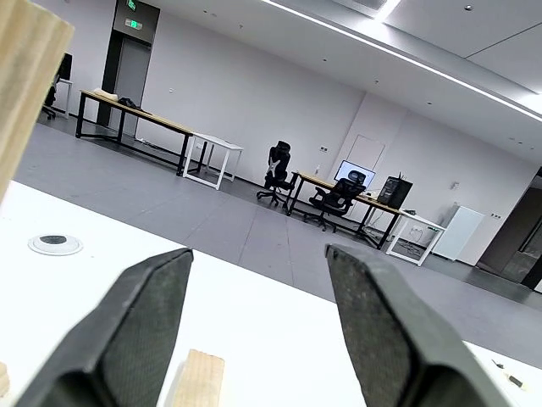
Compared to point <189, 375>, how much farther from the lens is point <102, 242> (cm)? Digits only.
16.5
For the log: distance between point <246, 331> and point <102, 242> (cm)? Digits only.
25.1
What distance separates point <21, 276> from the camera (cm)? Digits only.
27.2
